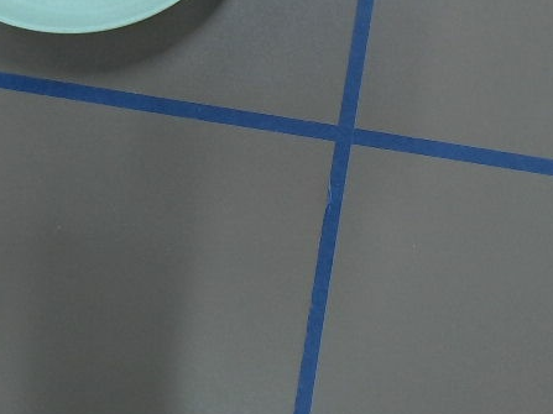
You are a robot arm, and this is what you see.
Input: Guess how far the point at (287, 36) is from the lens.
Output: Roughly 14.3 inches.
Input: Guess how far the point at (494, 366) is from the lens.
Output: Roughly 14.7 inches.
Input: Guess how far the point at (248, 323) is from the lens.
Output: Roughly 14.2 inches.
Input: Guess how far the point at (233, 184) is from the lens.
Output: Roughly 14.2 inches.
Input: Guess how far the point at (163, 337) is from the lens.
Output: Roughly 14.0 inches.
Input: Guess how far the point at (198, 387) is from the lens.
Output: Roughly 14.1 inches.
